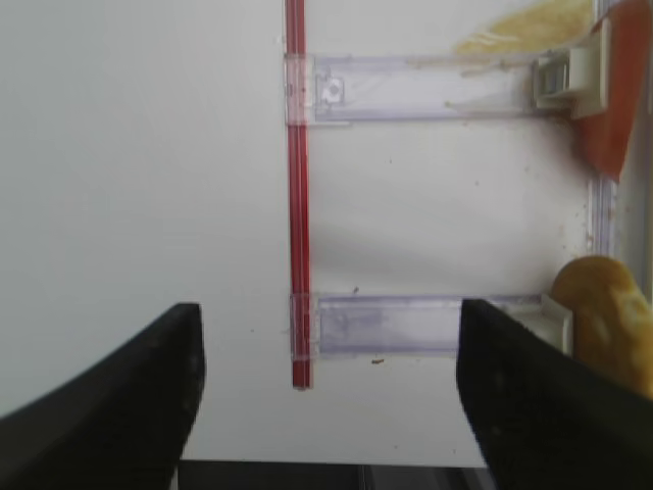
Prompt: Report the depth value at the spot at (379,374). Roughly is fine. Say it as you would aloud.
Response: twenty-nine centimetres

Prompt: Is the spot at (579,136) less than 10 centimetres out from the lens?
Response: no

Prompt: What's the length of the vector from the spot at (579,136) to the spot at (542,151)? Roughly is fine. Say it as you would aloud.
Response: two centimetres

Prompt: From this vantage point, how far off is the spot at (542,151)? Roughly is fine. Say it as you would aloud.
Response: twenty-seven centimetres

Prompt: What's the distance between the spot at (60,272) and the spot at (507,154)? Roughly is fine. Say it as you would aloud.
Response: twenty-seven centimetres

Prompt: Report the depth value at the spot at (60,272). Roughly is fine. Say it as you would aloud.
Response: thirty centimetres

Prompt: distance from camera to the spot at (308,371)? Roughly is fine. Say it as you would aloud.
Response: twenty-nine centimetres

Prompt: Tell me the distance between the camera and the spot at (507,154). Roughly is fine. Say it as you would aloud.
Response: twenty-eight centimetres

